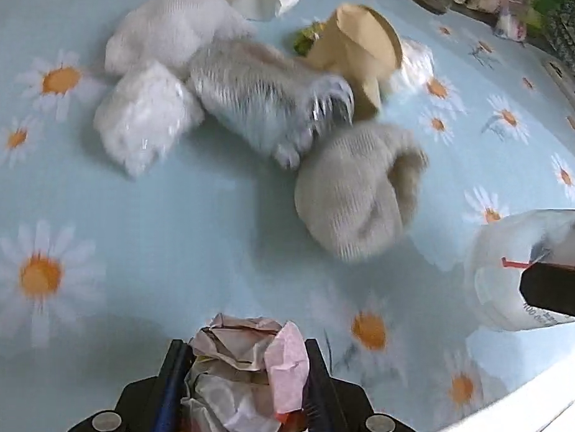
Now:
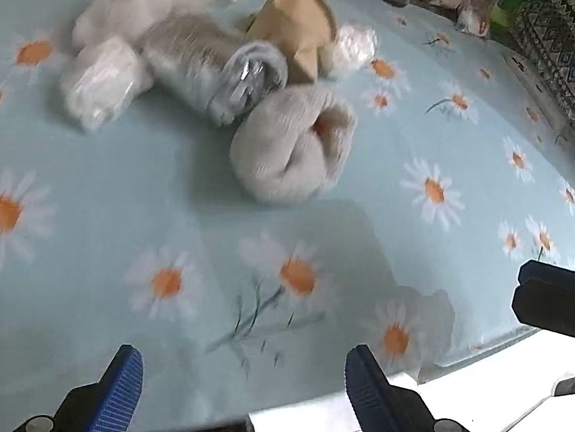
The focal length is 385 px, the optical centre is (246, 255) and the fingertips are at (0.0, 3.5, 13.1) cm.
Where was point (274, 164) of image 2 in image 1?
[354, 220]
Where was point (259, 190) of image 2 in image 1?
[338, 248]
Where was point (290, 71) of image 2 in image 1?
[356, 103]
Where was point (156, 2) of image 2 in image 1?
[199, 24]
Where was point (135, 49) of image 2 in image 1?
[179, 78]
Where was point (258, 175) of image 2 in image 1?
[337, 232]
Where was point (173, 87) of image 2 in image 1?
[227, 122]
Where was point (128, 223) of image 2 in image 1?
[188, 284]
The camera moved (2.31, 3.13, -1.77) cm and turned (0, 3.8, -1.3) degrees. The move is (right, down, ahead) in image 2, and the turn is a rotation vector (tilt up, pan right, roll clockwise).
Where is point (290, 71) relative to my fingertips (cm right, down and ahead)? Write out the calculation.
In image 1: (356, 103)
Lens distortion: too large to triangulate
Depth: about 21.9 cm
Right of the camera: about 2.7 cm
Down from the camera: about -11.5 cm
Offset = (right, down, depth) - fingertips = (2.7, -11.5, 21.9) - (0.0, 3.5, 13.1) = (2.7, -15.0, 8.8) cm
Between the fingers? no
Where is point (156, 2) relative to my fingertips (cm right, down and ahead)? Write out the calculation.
In image 1: (199, 24)
Lens distortion: too large to triangulate
Depth: about 21.4 cm
Right of the camera: about -6.1 cm
Down from the camera: about -17.1 cm
Offset = (right, down, depth) - fingertips = (-6.1, -17.1, 21.4) - (0.0, 3.5, 13.1) = (-6.1, -20.6, 8.3) cm
Between the fingers? no
